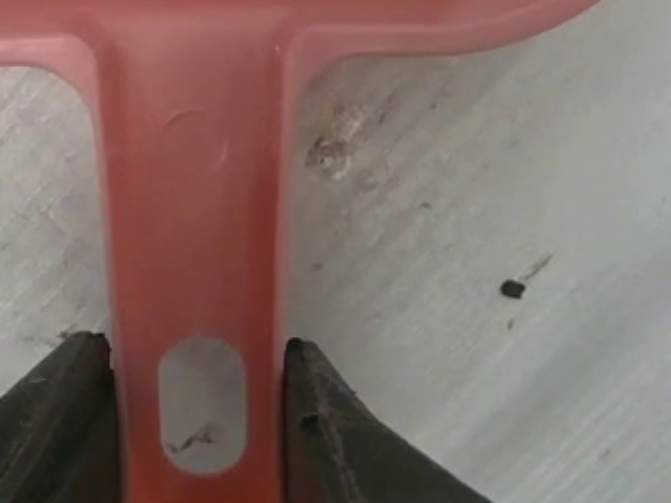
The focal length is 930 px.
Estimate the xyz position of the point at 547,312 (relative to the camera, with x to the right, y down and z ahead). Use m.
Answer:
(0.036, 0.011, 0.168)

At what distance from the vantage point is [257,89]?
0.404 ft

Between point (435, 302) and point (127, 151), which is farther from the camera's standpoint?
point (435, 302)

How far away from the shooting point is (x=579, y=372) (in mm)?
172

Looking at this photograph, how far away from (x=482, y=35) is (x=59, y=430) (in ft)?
0.235

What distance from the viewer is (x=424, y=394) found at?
0.554 feet

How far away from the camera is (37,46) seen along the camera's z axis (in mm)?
115

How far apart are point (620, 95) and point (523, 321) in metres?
0.041

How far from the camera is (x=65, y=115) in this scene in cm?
14.7

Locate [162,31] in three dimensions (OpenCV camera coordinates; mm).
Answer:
(-23, -29, 120)

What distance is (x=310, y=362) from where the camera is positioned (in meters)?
0.127

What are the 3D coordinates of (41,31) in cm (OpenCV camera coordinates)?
(-3.8, -2.8, 11.7)

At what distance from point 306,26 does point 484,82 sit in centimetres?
4.5

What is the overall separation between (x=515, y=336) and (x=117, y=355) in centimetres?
7.3

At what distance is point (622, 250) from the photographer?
167 millimetres

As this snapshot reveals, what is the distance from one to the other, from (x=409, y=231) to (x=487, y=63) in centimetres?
3.0

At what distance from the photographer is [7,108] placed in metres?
0.145

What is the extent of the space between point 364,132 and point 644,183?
4.9 cm

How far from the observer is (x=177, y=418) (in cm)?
14.1
